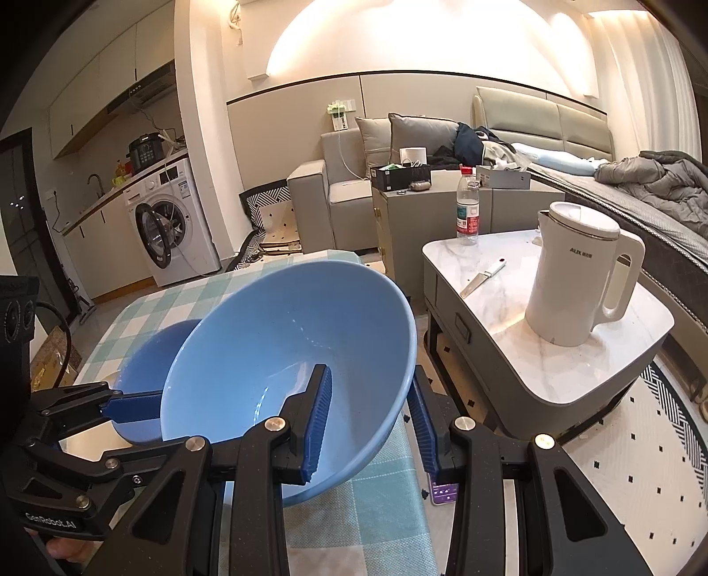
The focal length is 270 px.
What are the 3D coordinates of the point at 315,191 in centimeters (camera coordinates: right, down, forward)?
(-26.3, -58.7, 128.1)

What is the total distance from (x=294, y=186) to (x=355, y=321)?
1.286 m

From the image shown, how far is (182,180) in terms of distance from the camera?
50.10 inches

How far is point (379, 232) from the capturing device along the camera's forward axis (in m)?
1.155

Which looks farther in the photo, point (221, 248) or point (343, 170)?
point (343, 170)

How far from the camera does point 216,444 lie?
71 millimetres

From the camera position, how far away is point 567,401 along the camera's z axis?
303mm

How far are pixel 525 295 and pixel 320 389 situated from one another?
1.841 ft

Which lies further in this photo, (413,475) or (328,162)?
(328,162)

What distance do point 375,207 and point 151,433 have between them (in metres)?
1.058

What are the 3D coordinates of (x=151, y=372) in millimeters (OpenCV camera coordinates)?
(-254, 78, 237)

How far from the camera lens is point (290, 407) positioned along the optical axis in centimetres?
8.9

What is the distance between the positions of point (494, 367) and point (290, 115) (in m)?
2.087

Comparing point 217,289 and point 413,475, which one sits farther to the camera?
point 217,289

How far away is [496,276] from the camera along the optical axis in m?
0.596

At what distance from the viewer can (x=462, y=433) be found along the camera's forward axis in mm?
73

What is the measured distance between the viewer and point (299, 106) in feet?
5.140
